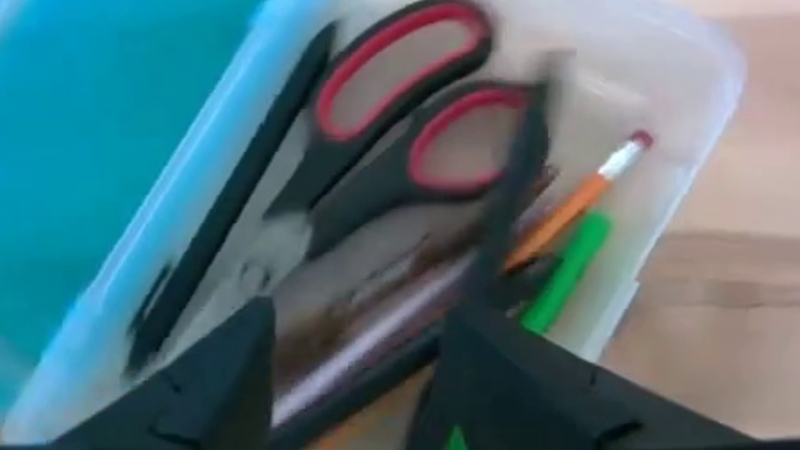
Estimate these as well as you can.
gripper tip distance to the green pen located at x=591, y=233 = 104 mm.
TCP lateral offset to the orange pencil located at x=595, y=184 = Right 76 mm.
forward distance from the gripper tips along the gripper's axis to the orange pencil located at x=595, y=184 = 80 mm.
